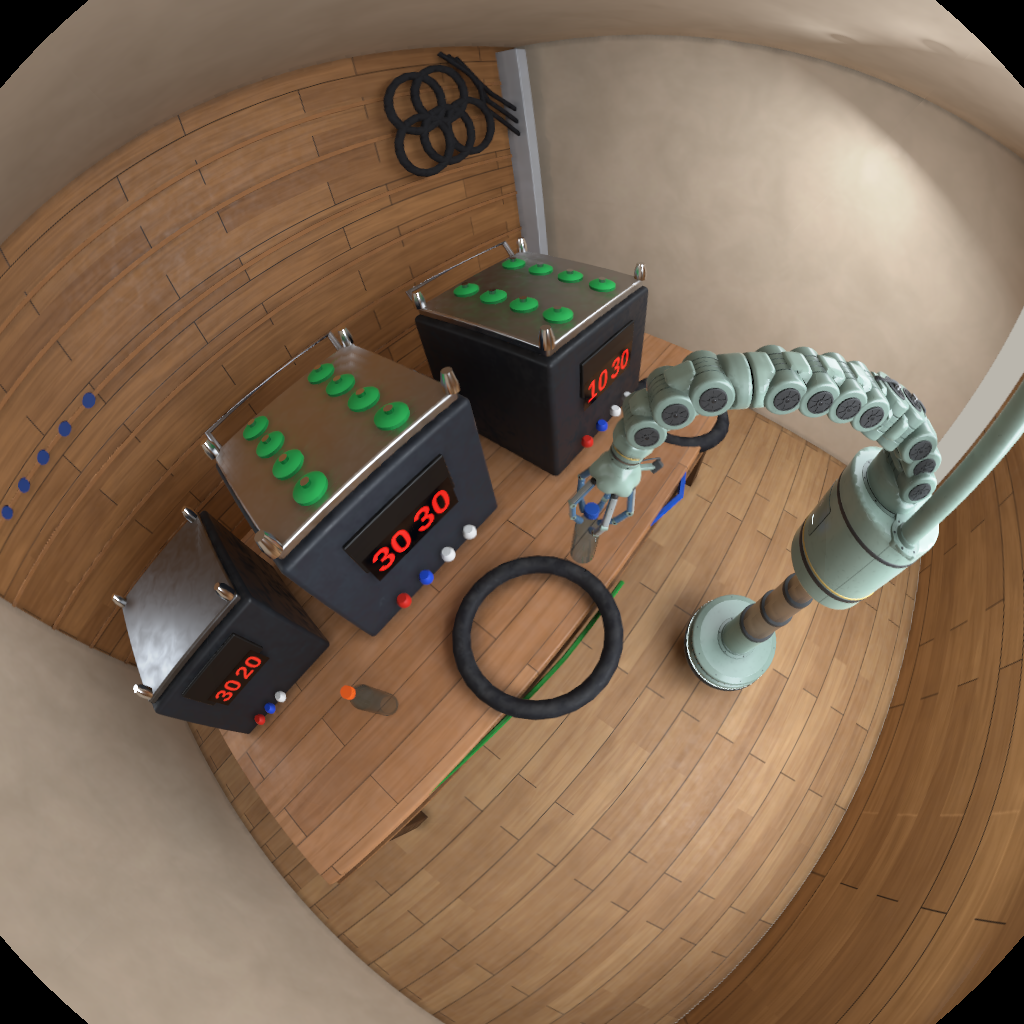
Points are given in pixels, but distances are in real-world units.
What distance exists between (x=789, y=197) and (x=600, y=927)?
3771 mm

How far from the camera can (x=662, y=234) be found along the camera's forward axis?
2.057m

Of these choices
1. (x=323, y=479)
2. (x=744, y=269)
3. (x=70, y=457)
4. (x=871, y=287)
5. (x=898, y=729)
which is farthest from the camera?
(x=744, y=269)

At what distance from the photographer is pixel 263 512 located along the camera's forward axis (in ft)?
2.673

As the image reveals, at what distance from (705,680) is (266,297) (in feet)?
9.120

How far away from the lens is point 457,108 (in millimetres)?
1420

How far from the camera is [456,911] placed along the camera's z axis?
1191mm

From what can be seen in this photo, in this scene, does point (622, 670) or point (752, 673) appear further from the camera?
point (622, 670)

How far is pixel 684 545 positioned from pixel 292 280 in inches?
99.62

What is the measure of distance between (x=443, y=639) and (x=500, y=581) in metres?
0.248

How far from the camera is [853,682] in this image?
4.877 feet

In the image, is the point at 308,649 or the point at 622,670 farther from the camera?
the point at 622,670

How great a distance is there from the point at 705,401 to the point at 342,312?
2.099 meters

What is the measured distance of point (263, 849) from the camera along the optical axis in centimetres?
134.6

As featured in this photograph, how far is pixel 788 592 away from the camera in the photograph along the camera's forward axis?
105.4 cm

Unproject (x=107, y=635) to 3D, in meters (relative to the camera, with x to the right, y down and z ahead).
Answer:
(-2.425, 0.740, 1.434)

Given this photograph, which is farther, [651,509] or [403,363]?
[403,363]

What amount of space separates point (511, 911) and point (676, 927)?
787 millimetres

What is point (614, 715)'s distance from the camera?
167.2 centimetres

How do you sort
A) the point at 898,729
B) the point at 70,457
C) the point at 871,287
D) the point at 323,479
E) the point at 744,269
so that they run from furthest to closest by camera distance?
the point at 744,269
the point at 871,287
the point at 898,729
the point at 70,457
the point at 323,479

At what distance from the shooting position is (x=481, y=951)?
105.1 centimetres

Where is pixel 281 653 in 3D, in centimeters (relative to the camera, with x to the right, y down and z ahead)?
(-68.1, 41.8, 99.7)

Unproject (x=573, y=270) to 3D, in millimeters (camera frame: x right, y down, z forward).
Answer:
(218, -854, 1229)
